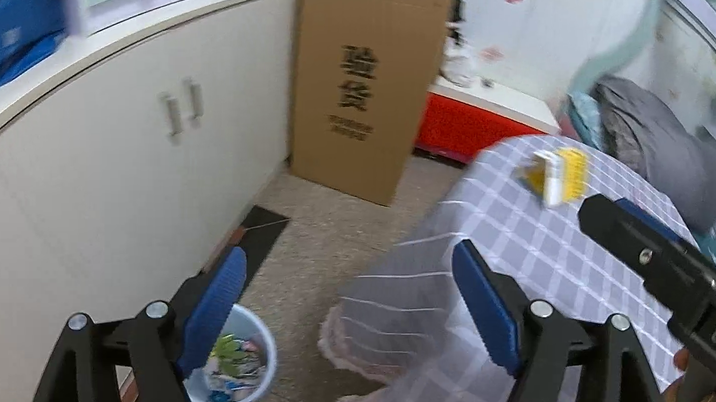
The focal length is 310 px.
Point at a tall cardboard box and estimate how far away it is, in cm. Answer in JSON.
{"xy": [371, 39], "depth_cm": 84.2}
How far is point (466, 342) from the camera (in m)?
0.174
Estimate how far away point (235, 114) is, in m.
0.779
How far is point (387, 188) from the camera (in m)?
1.159
